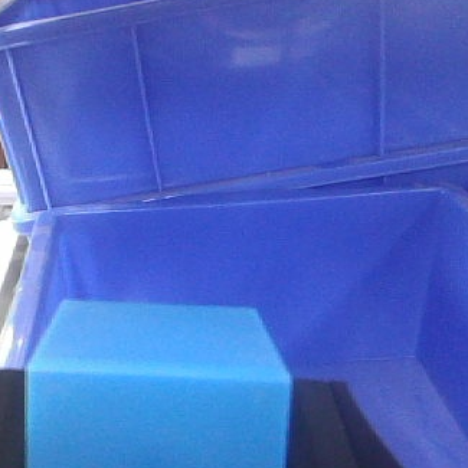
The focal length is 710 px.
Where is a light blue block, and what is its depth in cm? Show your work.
Location: (157, 457)
Edges: (28, 450), (286, 460)
Size in the image = sqrt((286 - 28)**2 + (460 - 450)**2) = 258 px
Real size ~ 3.6 cm
Distance from the camera = focal length * real size / size in the image = 710 * 3.6 / 258 = 9.9 cm
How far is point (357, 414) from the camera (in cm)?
10.3
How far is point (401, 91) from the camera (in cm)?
57.8
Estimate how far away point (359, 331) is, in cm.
63.3
